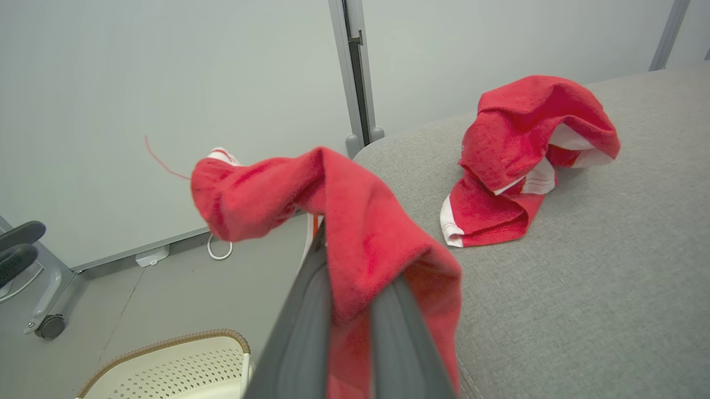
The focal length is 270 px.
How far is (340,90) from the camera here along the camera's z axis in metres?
0.722

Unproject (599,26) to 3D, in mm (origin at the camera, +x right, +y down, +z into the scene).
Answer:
(747, -520, 770)

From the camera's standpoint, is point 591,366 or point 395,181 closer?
point 591,366

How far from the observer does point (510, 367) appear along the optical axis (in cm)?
18.9

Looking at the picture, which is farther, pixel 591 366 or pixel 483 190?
pixel 483 190

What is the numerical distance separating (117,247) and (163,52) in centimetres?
59.8

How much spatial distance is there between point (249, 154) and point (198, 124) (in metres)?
0.143

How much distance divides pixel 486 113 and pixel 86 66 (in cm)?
77.9

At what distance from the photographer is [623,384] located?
0.162 metres

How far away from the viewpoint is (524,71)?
80.5 cm

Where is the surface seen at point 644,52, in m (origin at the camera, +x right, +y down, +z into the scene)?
(1.000, -0.497, 0.855)

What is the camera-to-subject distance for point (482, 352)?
0.665 feet

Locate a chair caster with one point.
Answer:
(46, 327)

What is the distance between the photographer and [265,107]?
2.281 feet

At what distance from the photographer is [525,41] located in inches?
29.63

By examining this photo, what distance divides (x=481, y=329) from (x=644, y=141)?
342mm

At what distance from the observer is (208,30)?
0.576 m

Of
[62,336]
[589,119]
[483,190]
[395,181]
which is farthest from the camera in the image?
[62,336]
